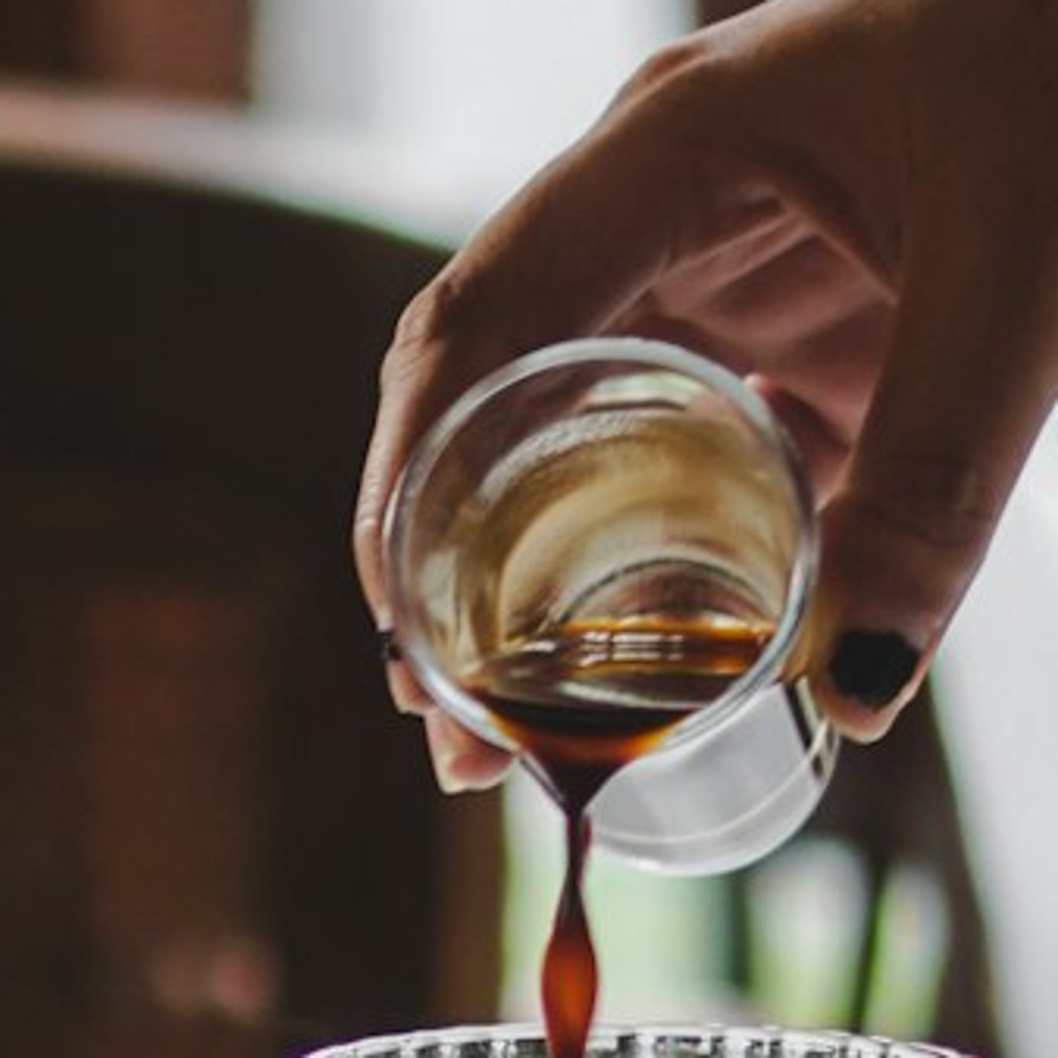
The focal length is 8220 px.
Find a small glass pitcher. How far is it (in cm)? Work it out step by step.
Pixel: (624, 586)
Endpoints: (505, 370), (755, 859)
Size in pixels = √((755 - 505)² + (859 - 370)²) = 549 px
Real size ≈ 6.3 cm
Distance = focal length · real size / size in pixels = 8220 · 6.3 / 549 = 94.3 cm
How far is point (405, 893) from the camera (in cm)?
177.7
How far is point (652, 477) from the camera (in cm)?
94.0
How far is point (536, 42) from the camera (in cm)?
262.5
